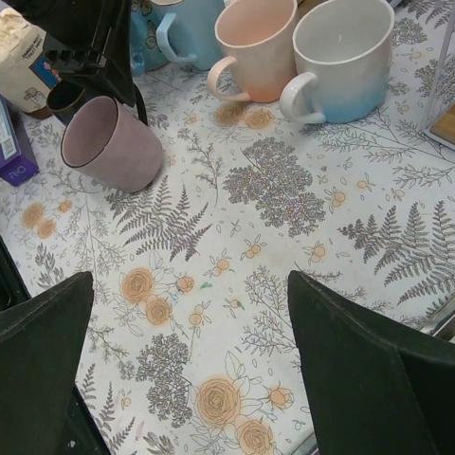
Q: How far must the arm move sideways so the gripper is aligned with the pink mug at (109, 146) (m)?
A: 0.087 metres to the left.
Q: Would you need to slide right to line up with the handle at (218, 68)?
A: Yes.
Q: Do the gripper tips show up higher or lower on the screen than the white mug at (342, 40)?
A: Lower.
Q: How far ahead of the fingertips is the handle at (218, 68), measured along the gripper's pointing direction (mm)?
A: About 296 millimetres.
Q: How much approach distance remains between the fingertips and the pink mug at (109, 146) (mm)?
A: About 238 millimetres.
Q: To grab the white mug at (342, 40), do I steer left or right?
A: Right.
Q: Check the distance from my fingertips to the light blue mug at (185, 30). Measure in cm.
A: About 38.8 centimetres.
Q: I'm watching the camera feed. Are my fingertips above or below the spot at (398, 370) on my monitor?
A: Above.
